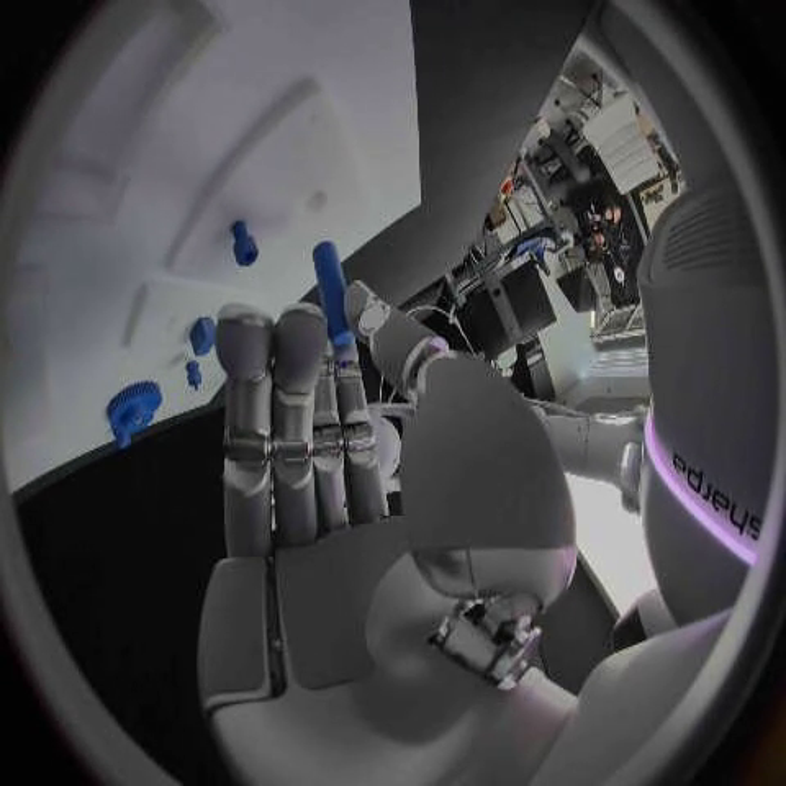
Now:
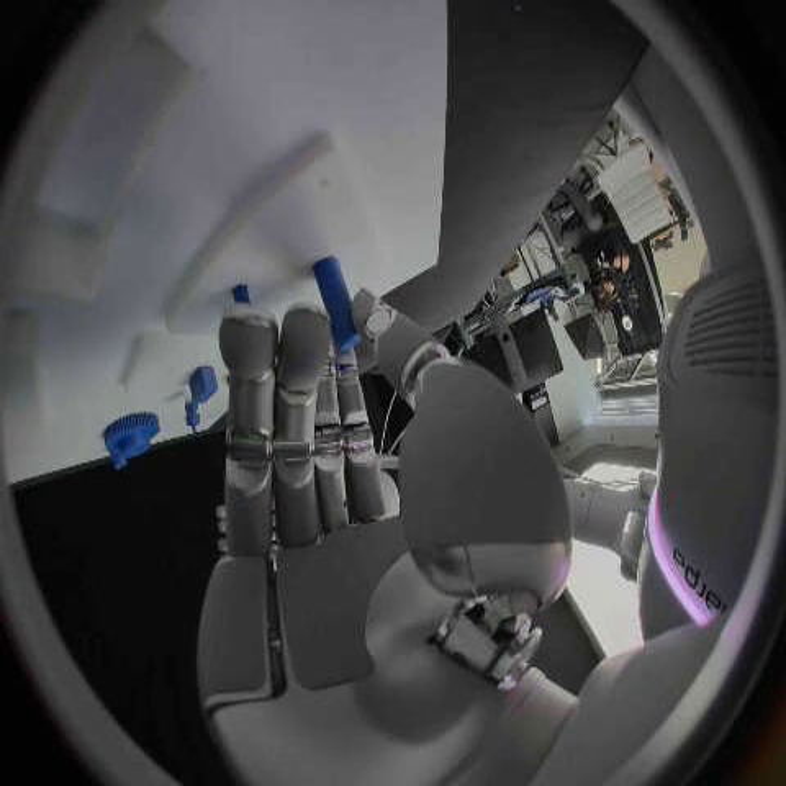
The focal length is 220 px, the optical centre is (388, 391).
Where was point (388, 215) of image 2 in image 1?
[371, 152]
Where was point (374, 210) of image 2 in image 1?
[357, 147]
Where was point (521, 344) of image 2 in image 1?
[513, 298]
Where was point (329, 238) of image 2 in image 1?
[319, 174]
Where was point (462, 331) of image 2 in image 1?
[453, 290]
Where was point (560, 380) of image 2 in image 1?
[554, 333]
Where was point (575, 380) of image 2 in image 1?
[569, 334]
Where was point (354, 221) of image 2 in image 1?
[340, 158]
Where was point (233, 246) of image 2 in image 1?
[234, 182]
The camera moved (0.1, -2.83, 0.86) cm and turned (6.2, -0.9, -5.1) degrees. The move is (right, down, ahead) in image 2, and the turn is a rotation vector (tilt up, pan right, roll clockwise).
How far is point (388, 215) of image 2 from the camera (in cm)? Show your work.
Match in image 1: (371, 152)
Lens distortion: too large to triangulate
Depth by eye ≈ 11.6 cm
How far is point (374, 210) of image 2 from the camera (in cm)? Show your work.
Match in image 1: (357, 147)
Lens distortion: too large to triangulate
Depth by eye ≈ 10.7 cm
